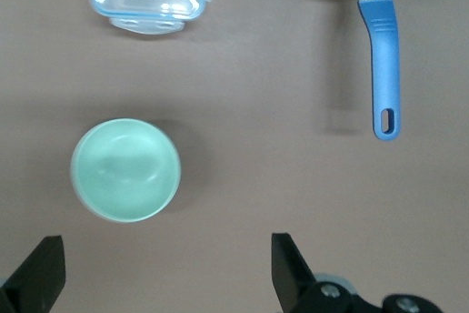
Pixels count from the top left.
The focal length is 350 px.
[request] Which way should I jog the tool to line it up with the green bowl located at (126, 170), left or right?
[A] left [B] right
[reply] A
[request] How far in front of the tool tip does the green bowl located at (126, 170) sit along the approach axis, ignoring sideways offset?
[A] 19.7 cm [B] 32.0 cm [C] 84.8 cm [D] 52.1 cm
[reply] B
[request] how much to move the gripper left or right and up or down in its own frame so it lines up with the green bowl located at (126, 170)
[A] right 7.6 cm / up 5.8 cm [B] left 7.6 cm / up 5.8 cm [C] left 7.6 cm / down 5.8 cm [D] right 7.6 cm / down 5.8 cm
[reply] C
